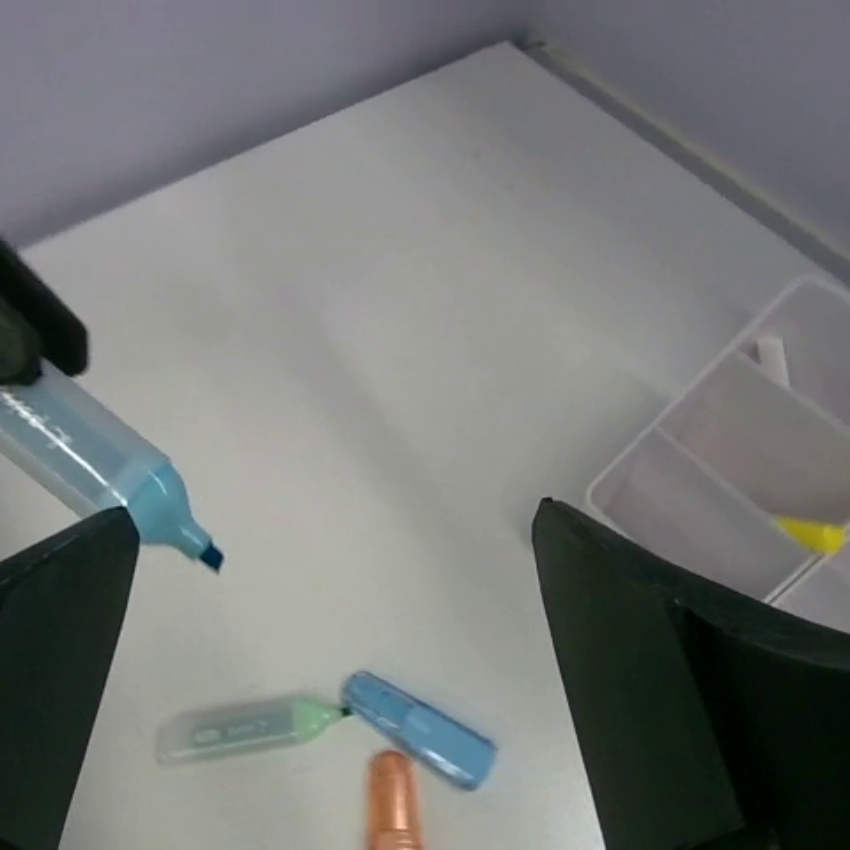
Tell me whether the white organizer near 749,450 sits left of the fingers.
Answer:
no
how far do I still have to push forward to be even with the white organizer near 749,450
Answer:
It's 15.0 centimetres.
